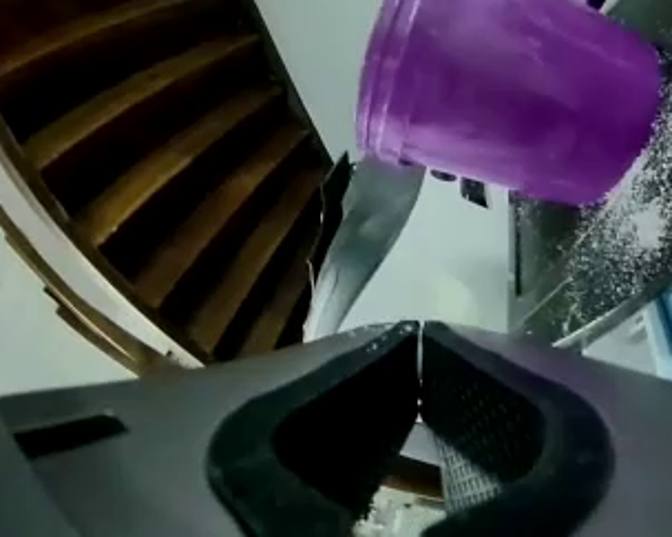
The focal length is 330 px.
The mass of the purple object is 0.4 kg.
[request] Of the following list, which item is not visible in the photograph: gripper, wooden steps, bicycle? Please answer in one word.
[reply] Bicycle
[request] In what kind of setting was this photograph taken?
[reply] Indoors, near a staircase
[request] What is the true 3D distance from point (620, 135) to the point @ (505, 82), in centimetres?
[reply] 7.3 centimeters
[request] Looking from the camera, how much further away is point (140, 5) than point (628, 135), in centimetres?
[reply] 83.9 centimeters
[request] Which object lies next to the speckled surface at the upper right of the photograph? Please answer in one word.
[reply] Cup
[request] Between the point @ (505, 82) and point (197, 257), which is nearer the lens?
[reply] the point @ (505, 82)
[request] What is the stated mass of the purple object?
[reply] 0.4 kg
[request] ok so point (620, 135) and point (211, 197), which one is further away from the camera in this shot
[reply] point (211, 197)
